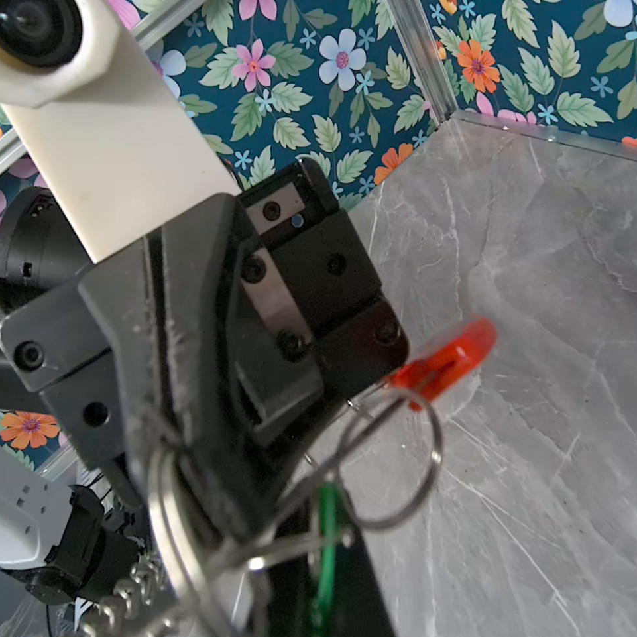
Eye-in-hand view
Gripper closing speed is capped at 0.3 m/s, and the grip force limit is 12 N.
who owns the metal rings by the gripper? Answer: Can't tell from the photo who owns them.
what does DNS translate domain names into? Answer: IP addresses
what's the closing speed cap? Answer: 0.3 m/s
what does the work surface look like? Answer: Grey marble-look with pale veins
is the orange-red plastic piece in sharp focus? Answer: No, it's blurry
